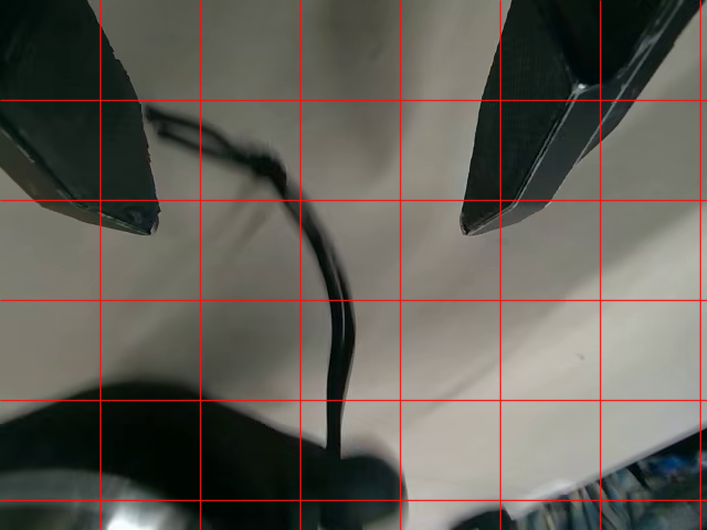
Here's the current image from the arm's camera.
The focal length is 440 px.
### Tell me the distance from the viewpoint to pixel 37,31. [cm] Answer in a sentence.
The distance between the lens and pixel 37,31 is 6.2 centimeters.

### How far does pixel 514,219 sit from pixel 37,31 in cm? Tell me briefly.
Straight-line distance, pixel 37,31 to pixel 514,219: 8.3 centimeters.

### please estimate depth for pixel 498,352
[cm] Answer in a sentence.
The z-distance from the camera to pixel 498,352 is 22.6 centimeters.

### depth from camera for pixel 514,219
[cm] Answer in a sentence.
The photo places pixel 514,219 at a depth of 8.5 centimeters.

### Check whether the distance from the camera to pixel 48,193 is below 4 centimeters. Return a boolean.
false

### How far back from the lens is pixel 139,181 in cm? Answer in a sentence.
The range from the camera to pixel 139,181 is 8.9 centimeters.

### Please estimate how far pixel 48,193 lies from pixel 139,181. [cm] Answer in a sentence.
The Euclidean distance from pixel 48,193 to pixel 139,181 measures 2.1 centimeters.

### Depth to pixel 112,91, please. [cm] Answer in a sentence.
In camera coordinates, pixel 112,91 has a depth of 7.7 centimeters.

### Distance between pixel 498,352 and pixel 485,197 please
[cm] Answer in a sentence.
Measured in 3D, the distance from pixel 498,352 to pixel 485,197 is 15.9 centimeters.

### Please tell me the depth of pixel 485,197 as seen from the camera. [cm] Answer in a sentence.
The depth of pixel 485,197 is 8.7 centimeters.

